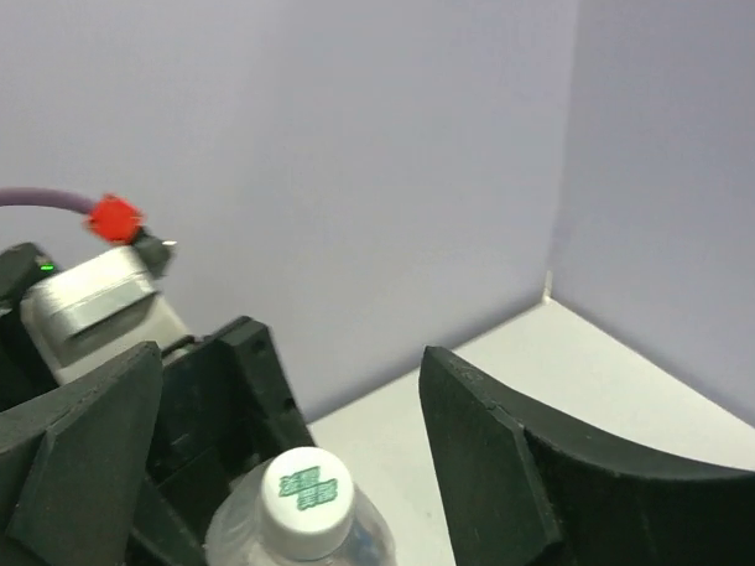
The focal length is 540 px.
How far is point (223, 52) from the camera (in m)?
0.548
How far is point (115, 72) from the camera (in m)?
0.511
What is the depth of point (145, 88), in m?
0.530
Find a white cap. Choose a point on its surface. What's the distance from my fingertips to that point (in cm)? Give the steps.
Where the fingertips would meet: at (288, 350), depth ≈ 14.9 cm
White cap: at (308, 482), depth ≈ 17.0 cm
Ahead = object depth − fingertip depth = 17.0 − 14.9 = 2.1 cm
Right of the fingertips ≈ 0.6 cm
Down from the fingertips ≈ 4.5 cm
Straight-line distance = √(ahead² + right² + down²) = √(2.1² + 0.6² + 4.5²) = 5.0 cm
